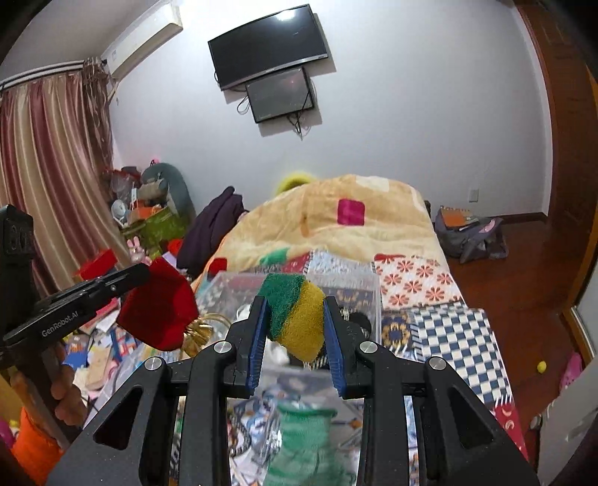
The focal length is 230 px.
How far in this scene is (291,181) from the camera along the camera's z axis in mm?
1506

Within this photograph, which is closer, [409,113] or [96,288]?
[96,288]

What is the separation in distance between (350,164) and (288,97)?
1.891 ft

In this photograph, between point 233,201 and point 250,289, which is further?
point 233,201

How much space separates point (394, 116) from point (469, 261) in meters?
0.985

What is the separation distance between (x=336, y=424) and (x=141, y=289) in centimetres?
23.6

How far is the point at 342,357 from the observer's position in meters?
0.074

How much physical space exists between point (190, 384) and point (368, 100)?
1511 millimetres

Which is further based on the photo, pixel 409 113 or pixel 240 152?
pixel 240 152

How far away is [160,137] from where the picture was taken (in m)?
1.526

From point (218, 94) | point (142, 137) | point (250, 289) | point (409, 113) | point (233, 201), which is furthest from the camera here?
point (142, 137)

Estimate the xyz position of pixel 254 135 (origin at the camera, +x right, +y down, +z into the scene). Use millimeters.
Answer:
(-254, -759, 1412)

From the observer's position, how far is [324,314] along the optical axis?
11.0 centimetres

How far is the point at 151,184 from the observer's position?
62.07 inches

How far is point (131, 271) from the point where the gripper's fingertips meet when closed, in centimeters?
13.2

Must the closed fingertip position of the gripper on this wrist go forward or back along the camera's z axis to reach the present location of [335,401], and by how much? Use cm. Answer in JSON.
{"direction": "forward", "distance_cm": 9.0}

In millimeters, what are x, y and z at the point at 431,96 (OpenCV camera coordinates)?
(859, -938, 1005)

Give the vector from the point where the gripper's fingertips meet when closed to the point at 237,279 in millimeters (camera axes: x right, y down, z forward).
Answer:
(-90, 15, 241)

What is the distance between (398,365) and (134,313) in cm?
19.4

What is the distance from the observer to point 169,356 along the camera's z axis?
319 mm

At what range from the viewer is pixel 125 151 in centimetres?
165.4

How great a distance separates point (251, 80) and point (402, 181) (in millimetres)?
1176

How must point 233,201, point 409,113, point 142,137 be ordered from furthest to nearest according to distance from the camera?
point 142,137 > point 409,113 > point 233,201

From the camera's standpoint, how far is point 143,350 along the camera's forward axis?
53.5 centimetres

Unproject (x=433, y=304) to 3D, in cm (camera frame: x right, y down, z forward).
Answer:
(26.2, 10.5, 36.2)

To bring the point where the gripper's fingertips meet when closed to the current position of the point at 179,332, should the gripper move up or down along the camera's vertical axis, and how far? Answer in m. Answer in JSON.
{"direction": "down", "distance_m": 0.034}

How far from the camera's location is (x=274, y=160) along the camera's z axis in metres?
1.479
